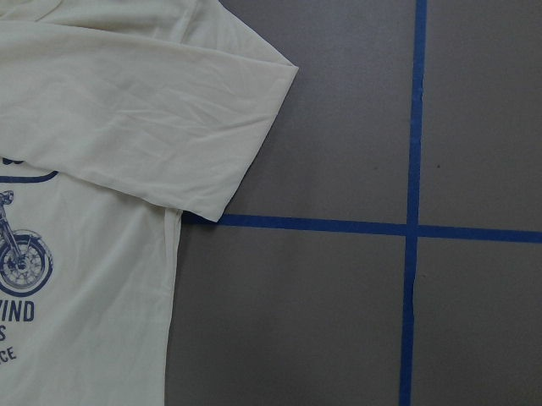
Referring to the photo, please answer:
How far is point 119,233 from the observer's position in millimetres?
326

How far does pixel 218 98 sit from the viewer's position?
33.5 centimetres

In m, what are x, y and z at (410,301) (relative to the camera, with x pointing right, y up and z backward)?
(0.117, -0.085, -0.332)

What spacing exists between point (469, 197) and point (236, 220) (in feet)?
0.664

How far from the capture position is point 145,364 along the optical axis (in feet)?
1.049

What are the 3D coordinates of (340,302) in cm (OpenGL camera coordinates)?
(5.8, -8.5, -33.0)

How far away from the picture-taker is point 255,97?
1.101ft

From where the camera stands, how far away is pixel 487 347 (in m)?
0.331

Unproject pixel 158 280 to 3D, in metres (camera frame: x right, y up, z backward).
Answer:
(-0.094, -0.065, -0.325)

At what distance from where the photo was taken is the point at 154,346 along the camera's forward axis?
32.1cm

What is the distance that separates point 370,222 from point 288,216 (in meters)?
0.071

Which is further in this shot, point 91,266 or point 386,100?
point 386,100

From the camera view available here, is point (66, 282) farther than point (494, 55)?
No

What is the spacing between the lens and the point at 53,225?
0.325m

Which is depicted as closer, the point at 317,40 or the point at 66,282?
the point at 66,282

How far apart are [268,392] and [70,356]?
0.540 feet

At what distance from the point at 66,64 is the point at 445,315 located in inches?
15.37

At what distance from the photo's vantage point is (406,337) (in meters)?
0.329

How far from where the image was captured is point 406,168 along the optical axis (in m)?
0.340

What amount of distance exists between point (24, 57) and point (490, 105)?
411 millimetres

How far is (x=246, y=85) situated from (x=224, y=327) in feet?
0.675
